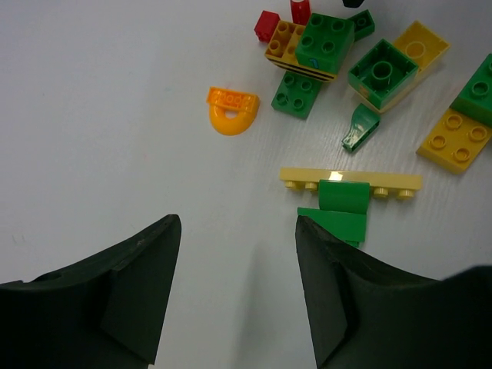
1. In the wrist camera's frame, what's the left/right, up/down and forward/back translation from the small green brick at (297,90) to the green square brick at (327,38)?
Right: 1.3 centimetres, up: 2.2 centimetres and back: 4.3 centimetres
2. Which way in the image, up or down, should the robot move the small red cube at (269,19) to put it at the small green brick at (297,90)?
Down
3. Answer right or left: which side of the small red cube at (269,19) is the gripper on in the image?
Left
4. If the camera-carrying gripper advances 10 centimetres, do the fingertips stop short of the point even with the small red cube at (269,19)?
Yes
